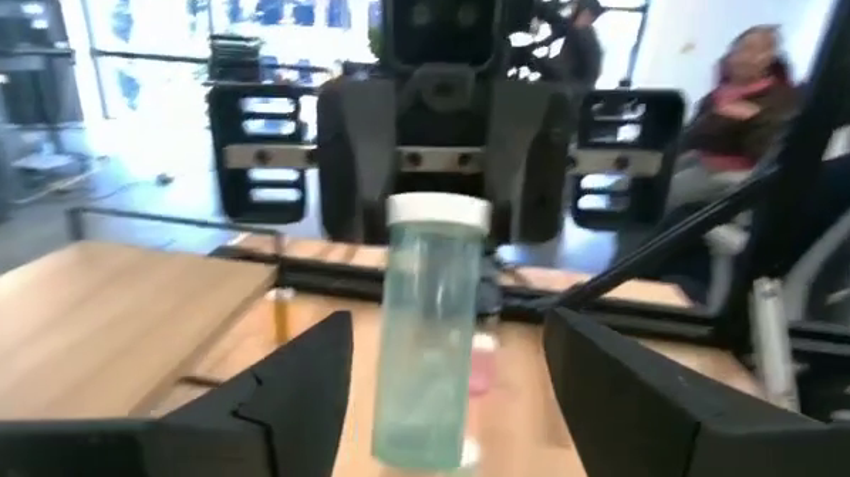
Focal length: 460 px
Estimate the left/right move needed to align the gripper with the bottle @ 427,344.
0.2 in to the left

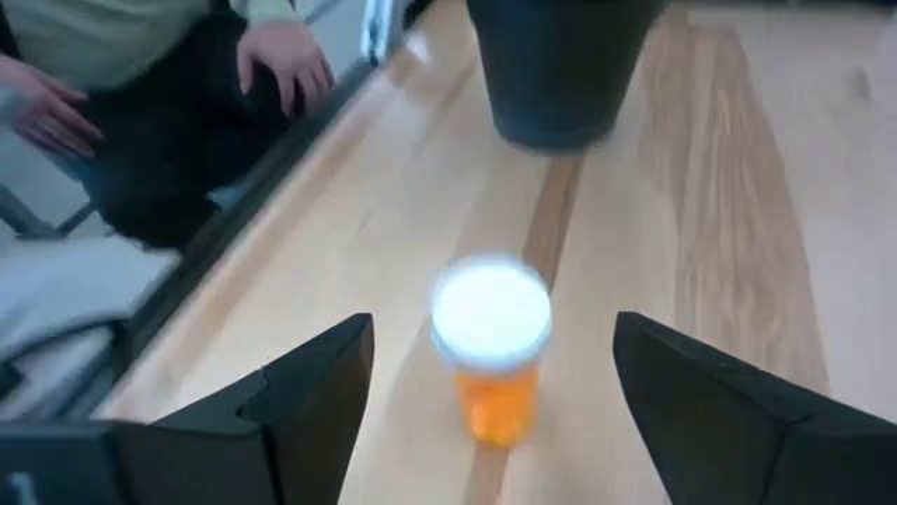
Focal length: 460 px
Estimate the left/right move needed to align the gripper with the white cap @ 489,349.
0.1 in to the left

